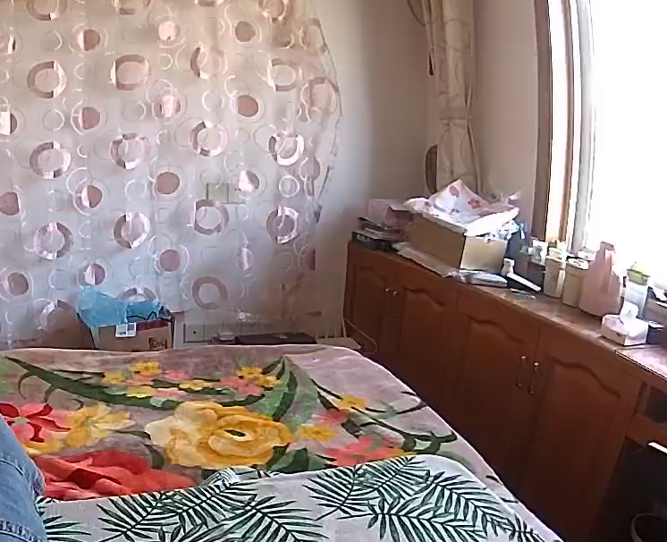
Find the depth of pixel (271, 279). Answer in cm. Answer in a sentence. Along the camera's viewing axis, pixel (271, 279) is 225.4 centimeters out.
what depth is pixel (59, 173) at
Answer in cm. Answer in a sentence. Pixel (59, 173) has a depth from the camera of 184.0 centimeters.
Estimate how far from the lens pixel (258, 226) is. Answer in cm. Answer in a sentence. Pixel (258, 226) appears at a camera distance of 220.5 centimeters.
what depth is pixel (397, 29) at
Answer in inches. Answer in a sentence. The range from the camera to pixel (397, 29) is 94.4 inches.
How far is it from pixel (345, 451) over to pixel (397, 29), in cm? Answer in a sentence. A string stretched from pixel (345, 451) to pixel (397, 29) would measure 199.9 centimeters.
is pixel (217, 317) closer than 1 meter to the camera No.
